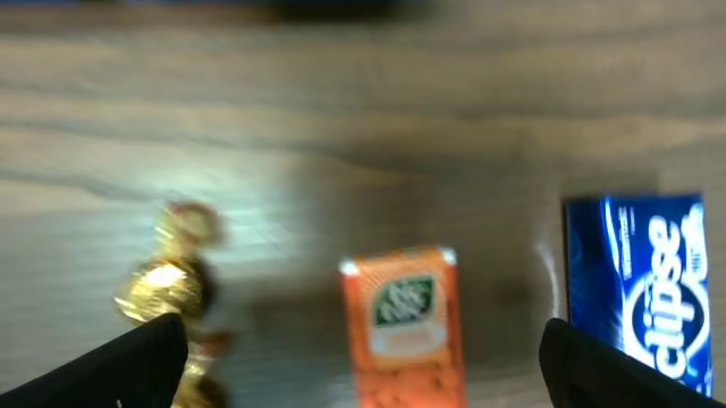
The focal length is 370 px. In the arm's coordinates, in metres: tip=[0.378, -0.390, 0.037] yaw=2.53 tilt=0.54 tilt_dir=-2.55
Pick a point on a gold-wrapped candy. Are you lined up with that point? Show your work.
Gold-wrapped candy: at (171, 285)
Spot straight below the gripper: (343, 313)
Offset right in the picture: about -0.057 m
Offset up in the picture: about 0.009 m
Picture right, in the arm's axes = (cos(yaw), sin(yaw)) = (cos(2.53), sin(2.53)) = (-0.819, 0.574)
Picture up, in the arm's axes = (-sin(yaw), cos(yaw)) = (-0.574, -0.819)
Move = offset right * picture right + offset up * picture up = -0.057 * (-0.819, 0.574) + 0.009 * (-0.574, -0.819) = (0.042, -0.040) m
Goal = tip + move = (0.378, -0.390) + (0.042, -0.040) = (0.420, -0.430) m
Distance to move = sqrt(0.042^2 + (-0.040)^2) = 0.058 m
Lined up (within 0.02 m)? 0.058 >= 0.02, so no
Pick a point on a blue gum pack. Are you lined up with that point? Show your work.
Blue gum pack: at (635, 296)
Spot straight below the gripper: (343, 313)
Offset right in the picture: about 0.095 m
Offset up in the picture: about 0.008 m
Picture right, in the arm's axes = (cos(yaw), sin(yaw)) = (cos(2.53), sin(2.53)) = (-0.819, 0.574)
Picture up, in the arm's axes = (-sin(yaw), cos(yaw)) = (-0.574, -0.819)
Move = offset right * picture right + offset up * picture up = 0.095 * (-0.819, 0.574) + 0.008 * (-0.574, -0.819) = (-0.082, 0.048) m
Goal = tip + move = (0.378, -0.390) + (-0.082, 0.048) = (0.296, -0.342) m
Distance to move = sqrt((-0.082)^2 + 0.048^2) = 0.095 m
Lined up (within 0.02 m)? 0.095 >= 0.02, so no
